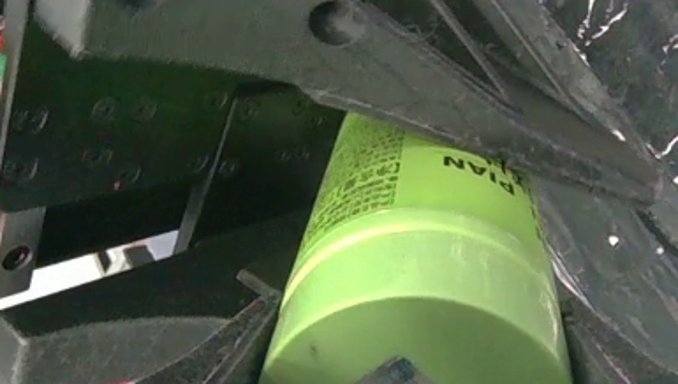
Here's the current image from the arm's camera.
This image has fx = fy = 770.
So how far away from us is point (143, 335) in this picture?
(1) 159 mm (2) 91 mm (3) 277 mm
1
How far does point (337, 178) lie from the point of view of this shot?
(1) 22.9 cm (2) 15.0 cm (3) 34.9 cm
2
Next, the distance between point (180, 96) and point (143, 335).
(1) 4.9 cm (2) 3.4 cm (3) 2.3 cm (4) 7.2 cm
1
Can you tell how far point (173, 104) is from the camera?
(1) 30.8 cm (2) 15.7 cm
2
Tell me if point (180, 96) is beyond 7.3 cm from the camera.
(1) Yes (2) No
1
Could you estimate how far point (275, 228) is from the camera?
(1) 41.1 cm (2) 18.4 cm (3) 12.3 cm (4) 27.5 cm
2
